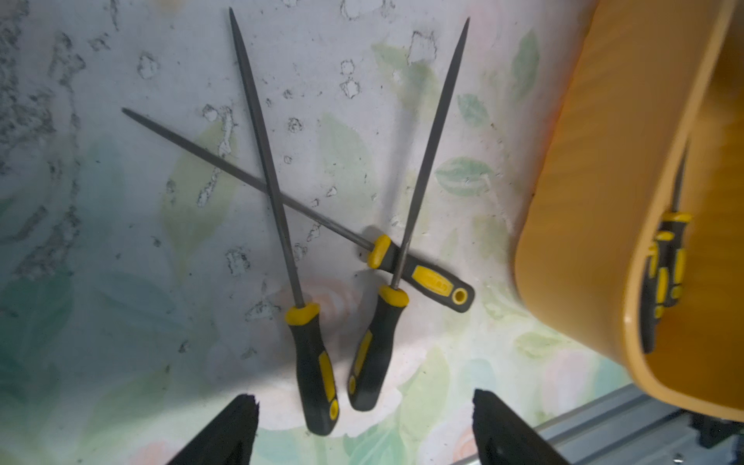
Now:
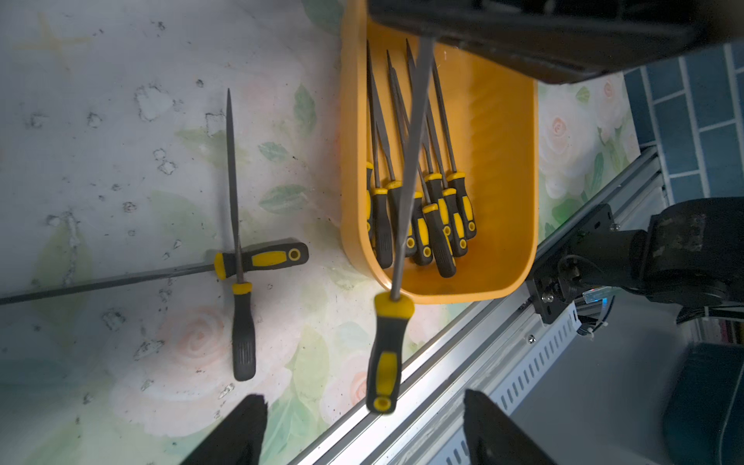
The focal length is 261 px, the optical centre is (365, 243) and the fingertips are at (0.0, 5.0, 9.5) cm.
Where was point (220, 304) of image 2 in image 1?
[355, 287]
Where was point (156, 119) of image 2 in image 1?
[357, 19]
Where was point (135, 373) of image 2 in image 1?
[241, 335]
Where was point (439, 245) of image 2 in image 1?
[646, 303]
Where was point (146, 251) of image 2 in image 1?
[296, 189]
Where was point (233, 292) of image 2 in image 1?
[381, 294]
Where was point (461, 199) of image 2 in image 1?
[675, 251]
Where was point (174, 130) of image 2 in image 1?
[373, 41]
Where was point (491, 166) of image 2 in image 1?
[725, 220]
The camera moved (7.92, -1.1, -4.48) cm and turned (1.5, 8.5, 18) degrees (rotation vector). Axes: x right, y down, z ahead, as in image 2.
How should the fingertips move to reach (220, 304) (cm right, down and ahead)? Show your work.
Same point in image 1: (355, 287)
Lens distortion: small
With the camera's turn undone = (355, 287) rotated by (-1.5, -8.5, -18) degrees = (332, 302)
Parallax in x = 332 − 220 = 112 px
Pixels from centre = 332 − 365 = -33 px
Depth = (focal length × move right − pixels from centre × move ahead) / parallax = (261 × 7.92 − (-33) × (-4.48)) / 112 = (2067.12 − 147.84) / 112 = 1919.28 / 112 = 17.1 cm
Right of the camera ≈ -9.5 cm
Down from the camera ≈ 3.7 cm
Offset = (right, down, depth) − fingertips = (-9.5, 3.7, 17.1) − (0.0, 5.0, 9.5) = (-9.5, -1.3, 7.6) cm
Would the fingertips close on that exact spot? no
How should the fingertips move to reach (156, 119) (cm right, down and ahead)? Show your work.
Same point in image 1: (357, 19)
Lens distortion: small
With the camera's turn undone = (357, 19) rotated by (-1.5, -8.5, -18) degrees = (250, 42)
Parallax in x = 250 − 156 = 94 px
Pixels from centre = 250 − 365 = -115 px
Depth = (focal length × move right − pixels from centre × move ahead) / parallax = (261 × 7.92 − (-115) × (-4.48)) / 94 = (2067.12 − 515.2) / 94 = 1551.92 / 94 = 16.5 cm
Right of the camera ≈ -13.2 cm
Down from the camera ≈ -7.5 cm
Offset = (right, down, depth) − fingertips = (-13.2, -7.5, 16.5) − (0.0, 5.0, 9.5) = (-13.2, -12.5, 7.0) cm
Would the fingertips close on that exact spot? no
